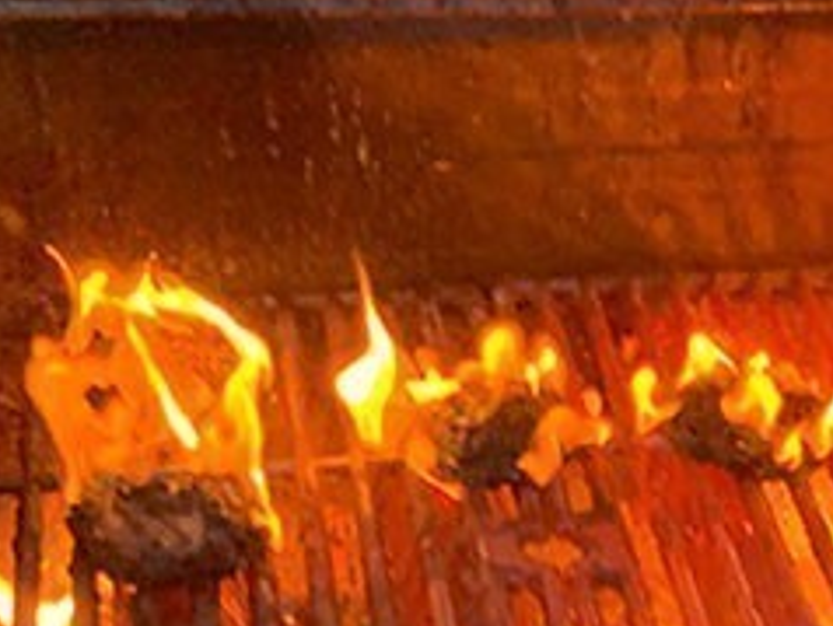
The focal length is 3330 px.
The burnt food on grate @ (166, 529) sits 1.29 m from the camera.
